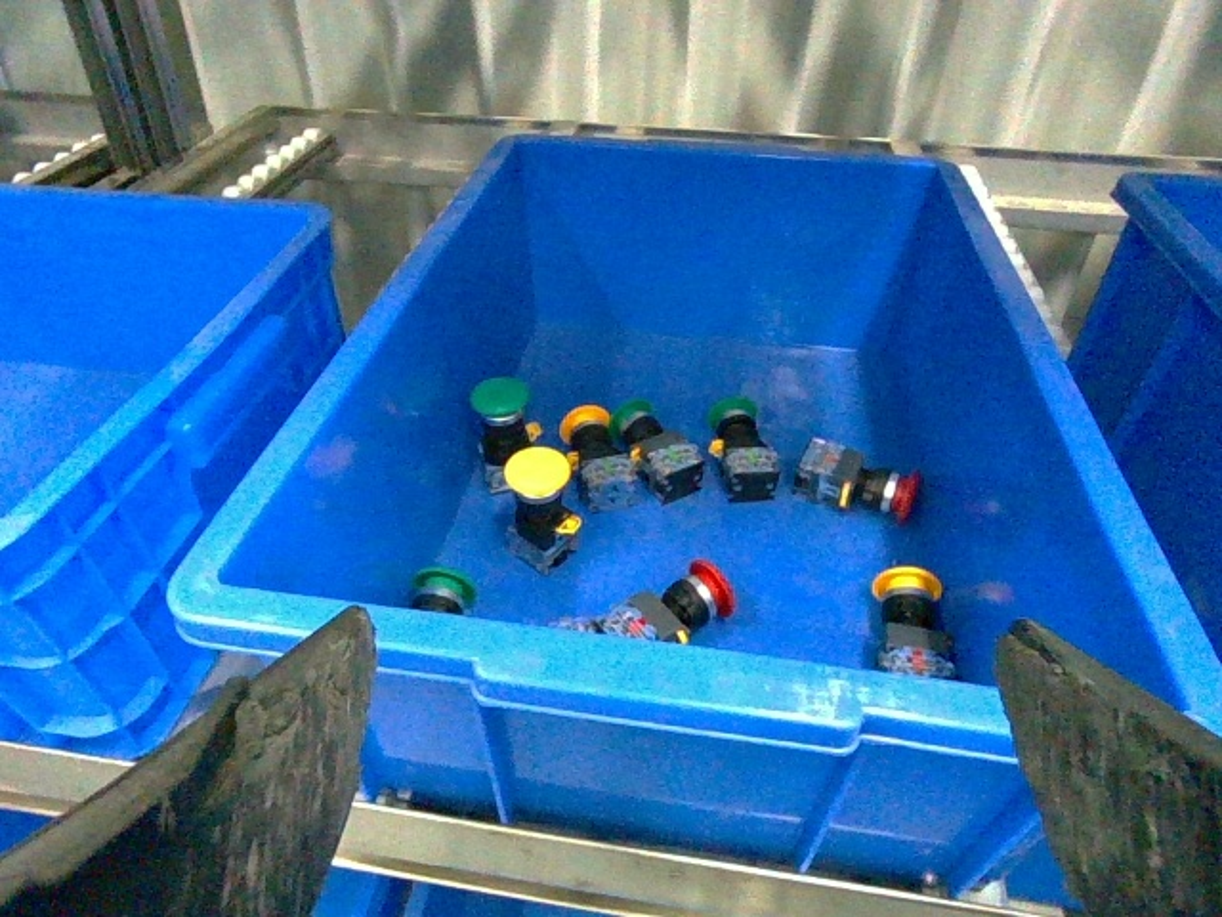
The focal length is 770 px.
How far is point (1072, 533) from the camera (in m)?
0.313
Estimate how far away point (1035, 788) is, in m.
0.091
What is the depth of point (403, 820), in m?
0.349
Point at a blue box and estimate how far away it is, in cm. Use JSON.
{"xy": [842, 291], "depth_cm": 66.1}
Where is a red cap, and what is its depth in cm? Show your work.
Location: (707, 572)
Edges: (698, 559), (732, 613)
Size in the image = √((732 - 698)² + (613 - 559)²) = 64 px
Actual size ≈ 3.6 cm
Distance from the camera = focal length · actual size / size in the image = 770 · 3.6 / 64 = 43.3 cm
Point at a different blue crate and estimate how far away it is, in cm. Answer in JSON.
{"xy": [1148, 354], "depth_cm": 50.9}
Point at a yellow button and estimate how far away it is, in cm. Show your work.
Location: (537, 472)
Edges: (505, 473), (569, 473)
Size in the image = 569 - 505 = 64 px
Actual size ≈ 4.0 cm
Distance from the camera = focal length · actual size / size in the image = 770 · 4.0 / 64 = 48.1 cm
